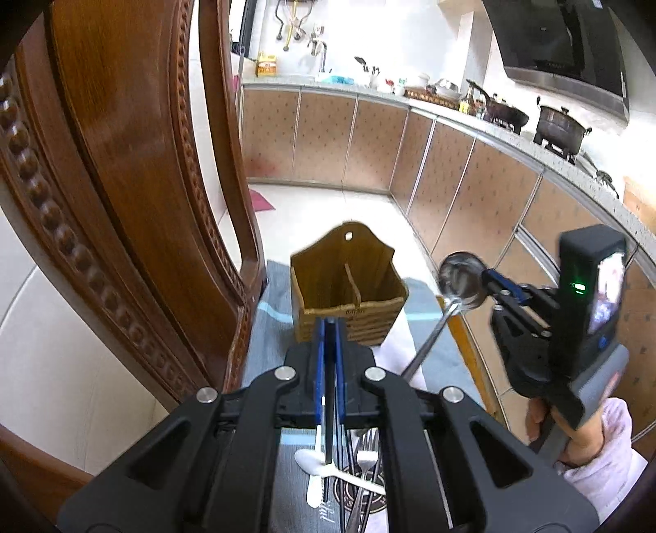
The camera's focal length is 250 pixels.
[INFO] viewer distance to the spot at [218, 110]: 22.3 cm
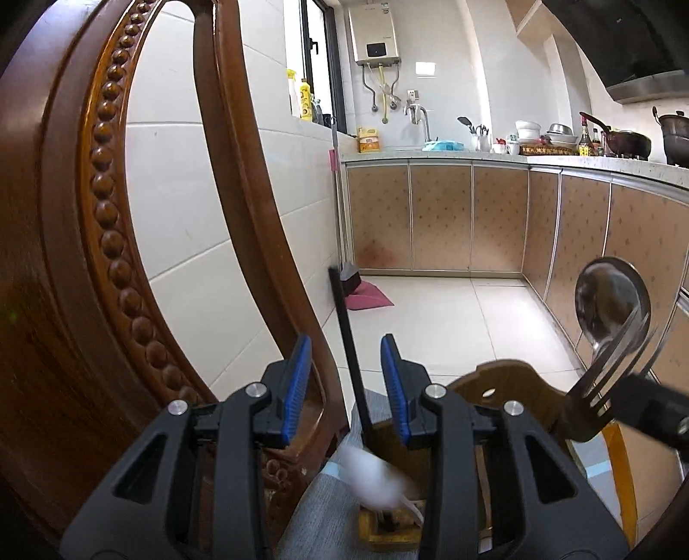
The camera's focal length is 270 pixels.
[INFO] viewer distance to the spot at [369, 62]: 149.5 cm
